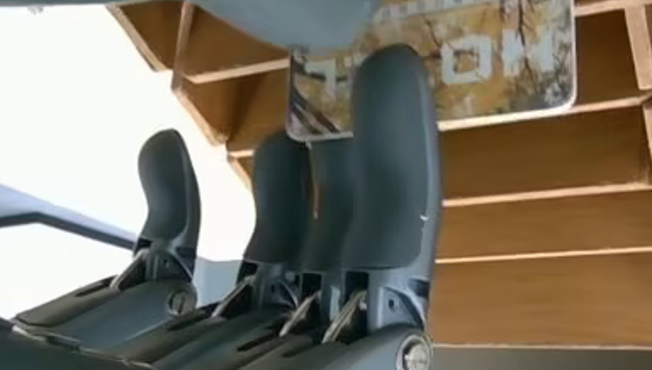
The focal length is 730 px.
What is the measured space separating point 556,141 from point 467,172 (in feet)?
0.076

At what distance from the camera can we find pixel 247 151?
0.628 feet

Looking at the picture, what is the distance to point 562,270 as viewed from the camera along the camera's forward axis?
0.712ft

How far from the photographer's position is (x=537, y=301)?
217mm

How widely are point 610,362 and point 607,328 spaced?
8.2 centimetres

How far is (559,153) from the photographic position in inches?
6.97

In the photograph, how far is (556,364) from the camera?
11.23 inches

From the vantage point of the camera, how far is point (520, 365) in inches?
11.47

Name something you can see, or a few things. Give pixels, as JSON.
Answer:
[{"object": "yellow room key card", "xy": [462, 11]}]

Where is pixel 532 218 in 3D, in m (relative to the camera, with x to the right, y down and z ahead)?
(0.057, 0.009, 0.198)

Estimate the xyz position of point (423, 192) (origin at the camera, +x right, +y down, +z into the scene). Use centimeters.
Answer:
(1.9, 0.2, 14.0)

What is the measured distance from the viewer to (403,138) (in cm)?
13.9

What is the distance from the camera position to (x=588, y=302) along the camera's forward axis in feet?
0.692
